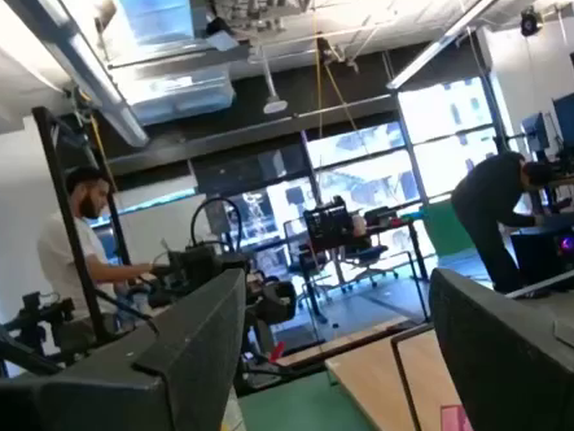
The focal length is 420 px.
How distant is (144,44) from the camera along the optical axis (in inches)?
134.00

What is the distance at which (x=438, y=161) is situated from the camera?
4817 millimetres

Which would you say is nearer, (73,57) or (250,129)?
(73,57)

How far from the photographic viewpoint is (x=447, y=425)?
0.930 ft

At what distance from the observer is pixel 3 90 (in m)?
3.619

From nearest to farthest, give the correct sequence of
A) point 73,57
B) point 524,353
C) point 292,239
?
point 524,353
point 73,57
point 292,239

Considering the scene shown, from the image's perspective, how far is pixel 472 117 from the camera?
4911 millimetres

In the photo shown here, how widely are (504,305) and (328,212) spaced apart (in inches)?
148.51

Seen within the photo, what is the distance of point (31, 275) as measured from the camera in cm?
370.6

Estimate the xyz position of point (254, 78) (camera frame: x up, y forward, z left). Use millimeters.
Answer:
(1516, 4760, 354)

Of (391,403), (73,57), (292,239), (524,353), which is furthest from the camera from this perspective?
(292,239)

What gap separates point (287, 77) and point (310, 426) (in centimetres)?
463.8

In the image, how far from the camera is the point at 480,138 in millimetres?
4883

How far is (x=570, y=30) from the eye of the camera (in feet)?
13.726

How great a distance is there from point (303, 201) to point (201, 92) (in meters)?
1.531

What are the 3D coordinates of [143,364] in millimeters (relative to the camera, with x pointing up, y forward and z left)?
(-22, 63, 21)

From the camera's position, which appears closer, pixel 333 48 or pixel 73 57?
pixel 73 57

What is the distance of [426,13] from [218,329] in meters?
4.810

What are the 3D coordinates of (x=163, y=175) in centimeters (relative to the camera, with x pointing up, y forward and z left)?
(41.8, 458.4, 130.0)

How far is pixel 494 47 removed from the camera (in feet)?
14.920

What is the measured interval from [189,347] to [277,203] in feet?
14.847

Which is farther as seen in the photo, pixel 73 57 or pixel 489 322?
pixel 73 57

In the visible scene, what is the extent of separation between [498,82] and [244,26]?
2.885m
